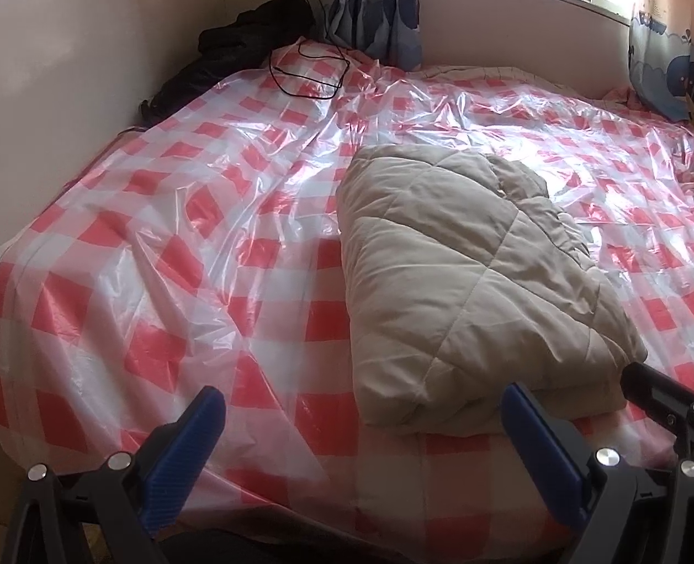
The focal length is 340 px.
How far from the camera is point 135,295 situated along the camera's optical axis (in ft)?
0.955

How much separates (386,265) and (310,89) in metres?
0.735

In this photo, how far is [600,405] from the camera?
0.762ft

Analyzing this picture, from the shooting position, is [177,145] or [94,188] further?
[177,145]

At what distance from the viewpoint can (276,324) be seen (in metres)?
0.351

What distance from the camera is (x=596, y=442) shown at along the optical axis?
226mm

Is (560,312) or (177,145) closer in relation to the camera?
(560,312)

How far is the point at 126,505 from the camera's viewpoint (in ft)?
0.160

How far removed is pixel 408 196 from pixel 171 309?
249 mm

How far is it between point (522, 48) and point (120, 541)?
1.414 metres

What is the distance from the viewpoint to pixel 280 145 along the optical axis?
2.128ft

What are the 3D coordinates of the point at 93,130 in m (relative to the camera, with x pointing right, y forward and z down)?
(-0.554, 0.541, -0.333)

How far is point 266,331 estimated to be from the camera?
344 mm

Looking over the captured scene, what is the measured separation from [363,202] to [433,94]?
0.717 metres

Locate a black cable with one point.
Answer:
(306, 73)

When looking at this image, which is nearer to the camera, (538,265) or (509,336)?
(509,336)

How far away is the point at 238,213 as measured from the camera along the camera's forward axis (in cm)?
46.8

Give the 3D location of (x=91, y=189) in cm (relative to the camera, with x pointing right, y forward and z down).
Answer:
(-34.8, 35.9, -12.8)

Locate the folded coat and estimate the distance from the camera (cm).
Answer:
[472,284], 22.6 cm

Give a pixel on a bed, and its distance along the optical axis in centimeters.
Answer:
(113, 311), 26.9 centimeters
